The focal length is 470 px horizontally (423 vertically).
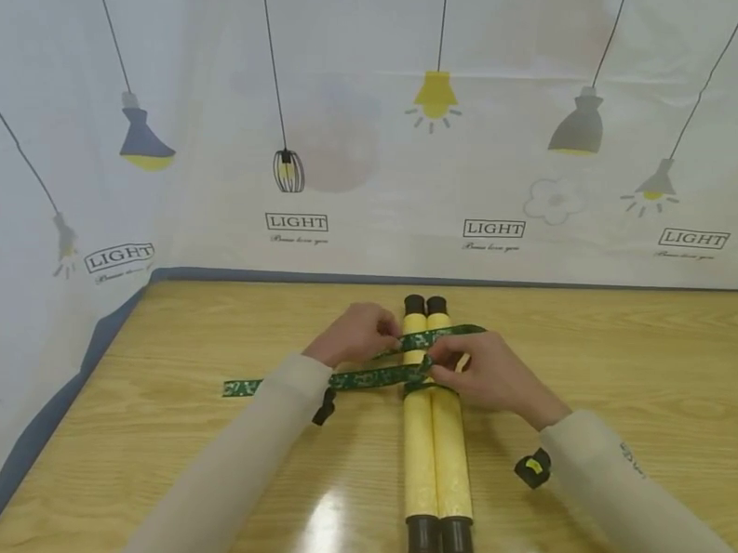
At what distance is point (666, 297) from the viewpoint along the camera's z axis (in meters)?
0.72

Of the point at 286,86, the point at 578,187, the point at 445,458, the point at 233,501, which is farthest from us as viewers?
the point at 578,187

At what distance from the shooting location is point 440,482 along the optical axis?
491mm

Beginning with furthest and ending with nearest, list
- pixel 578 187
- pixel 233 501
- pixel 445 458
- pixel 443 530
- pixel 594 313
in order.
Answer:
pixel 594 313 → pixel 578 187 → pixel 445 458 → pixel 443 530 → pixel 233 501

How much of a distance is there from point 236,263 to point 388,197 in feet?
0.90

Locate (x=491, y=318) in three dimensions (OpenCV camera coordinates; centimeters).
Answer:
(18.4, 7.0, 69.2)

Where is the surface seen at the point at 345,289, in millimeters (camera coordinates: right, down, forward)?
(-37, 25, 770)

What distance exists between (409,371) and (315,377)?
5.27 inches

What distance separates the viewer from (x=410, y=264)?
0.75 meters

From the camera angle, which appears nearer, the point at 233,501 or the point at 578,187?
the point at 233,501

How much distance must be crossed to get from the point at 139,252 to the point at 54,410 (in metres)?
0.25

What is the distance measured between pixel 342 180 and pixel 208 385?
36.1cm

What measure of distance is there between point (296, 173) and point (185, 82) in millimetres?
175

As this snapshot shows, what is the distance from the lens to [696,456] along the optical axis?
1.723 feet

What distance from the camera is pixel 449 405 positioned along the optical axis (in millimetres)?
567

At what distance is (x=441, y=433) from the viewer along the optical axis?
536mm

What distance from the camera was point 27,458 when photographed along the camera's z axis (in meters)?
0.57

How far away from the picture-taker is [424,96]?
56.3cm

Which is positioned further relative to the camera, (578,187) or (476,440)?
(578,187)

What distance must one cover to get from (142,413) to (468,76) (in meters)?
0.61

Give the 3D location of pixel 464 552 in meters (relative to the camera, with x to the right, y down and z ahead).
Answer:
(0.092, 0.295, 0.449)

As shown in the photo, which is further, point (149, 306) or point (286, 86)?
point (149, 306)

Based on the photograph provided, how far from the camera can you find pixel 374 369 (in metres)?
0.64
